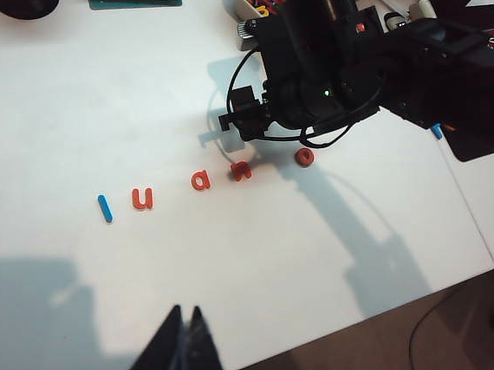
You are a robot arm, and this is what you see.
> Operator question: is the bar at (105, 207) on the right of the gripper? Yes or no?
No.
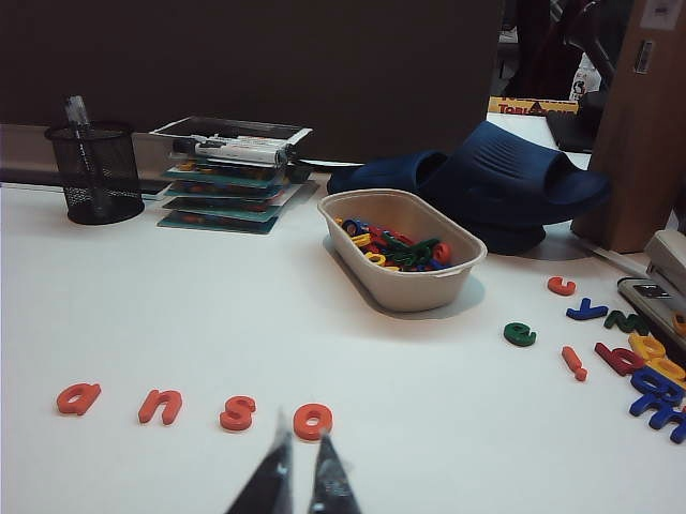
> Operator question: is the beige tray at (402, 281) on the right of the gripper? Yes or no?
Yes.
